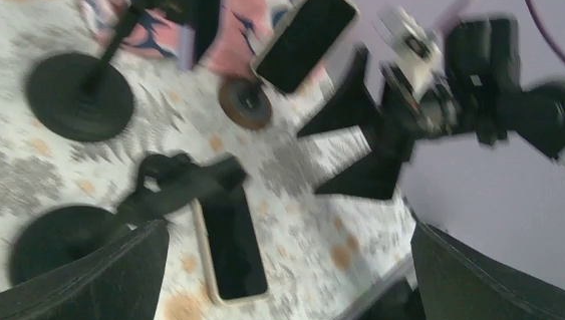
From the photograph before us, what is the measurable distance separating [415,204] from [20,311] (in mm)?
854

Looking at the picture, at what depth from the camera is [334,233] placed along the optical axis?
0.634 m

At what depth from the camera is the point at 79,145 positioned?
0.457m

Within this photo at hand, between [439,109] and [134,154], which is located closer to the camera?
[439,109]

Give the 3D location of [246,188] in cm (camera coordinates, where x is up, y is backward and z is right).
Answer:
(-3.7, -57.0, -4.7)

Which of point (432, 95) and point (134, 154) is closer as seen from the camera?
point (432, 95)

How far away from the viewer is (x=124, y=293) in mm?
113

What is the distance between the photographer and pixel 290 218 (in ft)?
1.946

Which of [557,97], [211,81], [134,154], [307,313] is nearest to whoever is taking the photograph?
[557,97]

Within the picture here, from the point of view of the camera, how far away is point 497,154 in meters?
0.754

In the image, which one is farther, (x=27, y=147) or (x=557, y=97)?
(x=27, y=147)

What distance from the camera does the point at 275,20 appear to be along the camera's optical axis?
0.709m

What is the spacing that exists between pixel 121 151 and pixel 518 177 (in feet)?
2.121

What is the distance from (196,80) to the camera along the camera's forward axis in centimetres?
60.9

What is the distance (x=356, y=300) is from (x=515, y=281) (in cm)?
53.4

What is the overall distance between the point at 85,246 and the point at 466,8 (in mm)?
687

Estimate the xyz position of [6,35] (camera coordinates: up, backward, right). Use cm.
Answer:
(13.1, -46.7, -29.1)

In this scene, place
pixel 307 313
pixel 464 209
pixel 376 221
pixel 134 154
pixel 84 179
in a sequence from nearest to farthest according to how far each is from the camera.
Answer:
pixel 84 179, pixel 134 154, pixel 307 313, pixel 376 221, pixel 464 209

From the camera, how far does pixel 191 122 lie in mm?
567

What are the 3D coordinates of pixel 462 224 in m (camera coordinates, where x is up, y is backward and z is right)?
(-0.125, -0.821, 0.350)

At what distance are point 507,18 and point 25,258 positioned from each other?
0.482 metres

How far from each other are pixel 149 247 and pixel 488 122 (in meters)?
0.385

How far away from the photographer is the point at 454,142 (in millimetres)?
796
